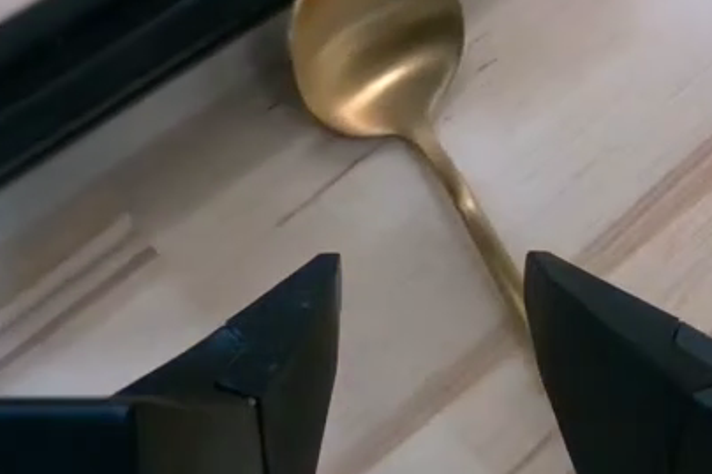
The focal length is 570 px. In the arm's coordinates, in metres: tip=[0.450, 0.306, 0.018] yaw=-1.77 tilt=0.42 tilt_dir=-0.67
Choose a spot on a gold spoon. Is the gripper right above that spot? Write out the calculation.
Gold spoon: pixel (392, 71)
Where the gripper would land: (415, 268)
Gap right in the picture ≈ -0.008 m
Gap up in the picture ≈ 0.040 m
Picture right, in the arm's axes = (cos(yaw), sin(yaw)) = (cos(-1.77), sin(-1.77)) = (-0.198, -0.980)
Picture up, in the arm's axes = (-sin(yaw), cos(yaw)) = (0.980, -0.198)
Move = gap right · picture right + gap up · picture up = -0.008 · (-0.198, -0.980) + 0.040 · (0.980, -0.198) = (0.041, 0.000) m
New position = tip + move = (0.450, 0.306) + (0.041, 0.000) = (0.491, 0.306) m
Length of the move = √(0.041² + 0.000²) = 0.041 m
Lined up (within 0.02 m)? 0.041 ≥ 0.02, so no
